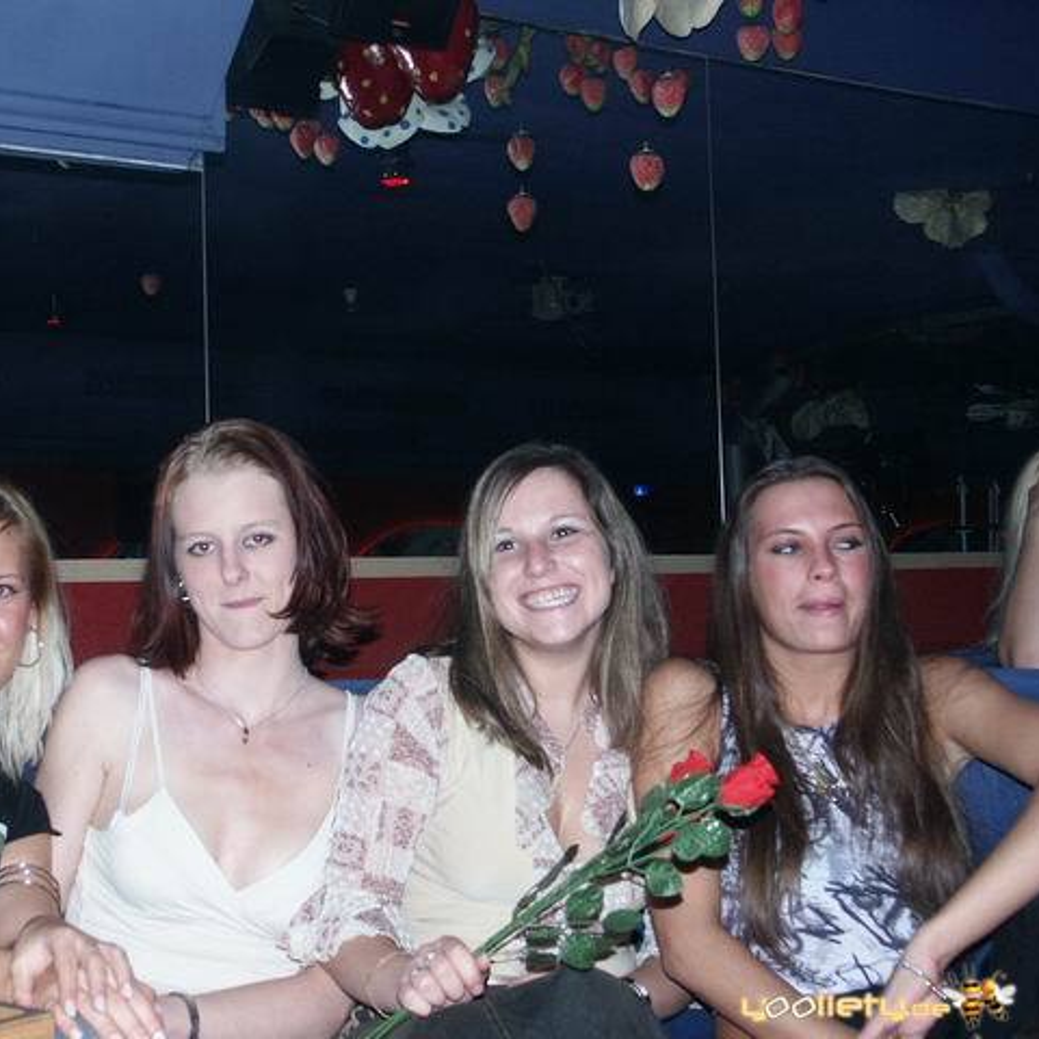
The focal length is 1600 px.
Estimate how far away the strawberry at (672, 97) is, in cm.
208.0
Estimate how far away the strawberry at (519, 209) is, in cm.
255.0
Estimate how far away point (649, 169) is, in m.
2.225
